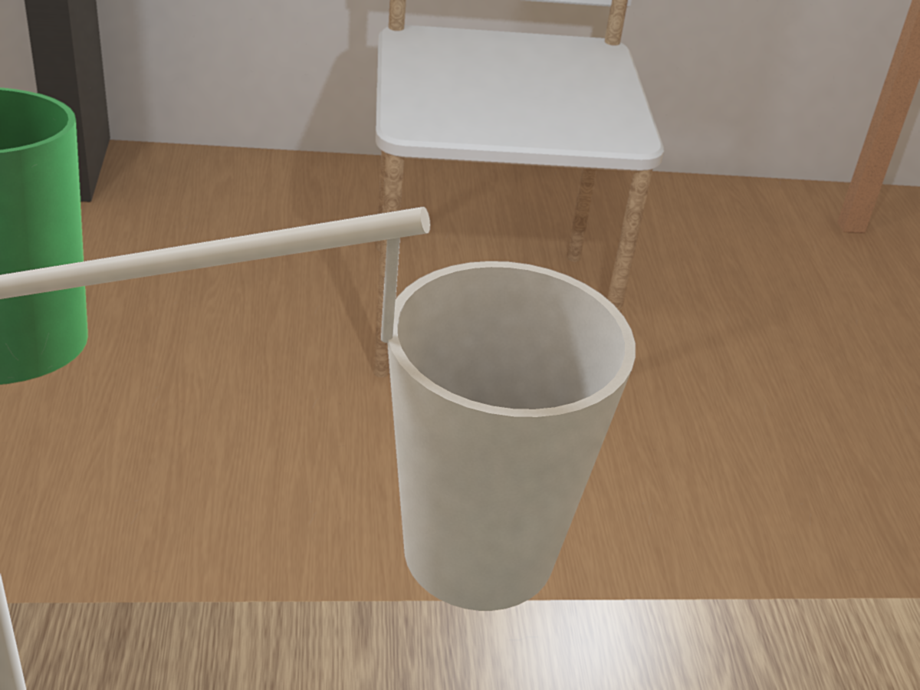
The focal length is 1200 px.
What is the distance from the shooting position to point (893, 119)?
2401 millimetres

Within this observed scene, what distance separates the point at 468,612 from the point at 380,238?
0.525 metres

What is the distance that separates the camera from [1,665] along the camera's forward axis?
1.512ft

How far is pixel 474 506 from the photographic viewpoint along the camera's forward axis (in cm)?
34.3

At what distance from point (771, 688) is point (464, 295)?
0.504 metres

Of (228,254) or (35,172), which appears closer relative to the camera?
(228,254)

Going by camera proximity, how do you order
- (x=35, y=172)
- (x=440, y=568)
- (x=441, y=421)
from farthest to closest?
(x=35, y=172), (x=440, y=568), (x=441, y=421)

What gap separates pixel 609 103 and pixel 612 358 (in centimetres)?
163.7

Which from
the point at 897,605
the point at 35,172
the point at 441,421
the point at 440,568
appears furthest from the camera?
the point at 897,605

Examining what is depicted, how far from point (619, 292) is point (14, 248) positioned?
151.0 centimetres

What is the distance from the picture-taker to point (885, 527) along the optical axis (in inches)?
74.24

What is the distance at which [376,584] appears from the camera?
67.16 inches

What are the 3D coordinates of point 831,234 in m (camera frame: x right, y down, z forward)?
(0.790, -0.234, 2.557)

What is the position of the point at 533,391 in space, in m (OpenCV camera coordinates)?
(0.024, 0.015, 0.388)

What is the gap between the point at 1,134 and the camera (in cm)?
58.1

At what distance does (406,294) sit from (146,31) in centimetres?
227.5

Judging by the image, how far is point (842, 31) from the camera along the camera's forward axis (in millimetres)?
2513

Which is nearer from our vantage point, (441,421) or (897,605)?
(441,421)

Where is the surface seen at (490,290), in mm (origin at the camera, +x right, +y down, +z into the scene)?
(9, -17, 371)

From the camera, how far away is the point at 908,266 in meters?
2.487

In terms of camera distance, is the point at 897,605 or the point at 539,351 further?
the point at 897,605

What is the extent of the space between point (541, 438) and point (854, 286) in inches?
87.82

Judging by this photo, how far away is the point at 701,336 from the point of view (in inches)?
87.98
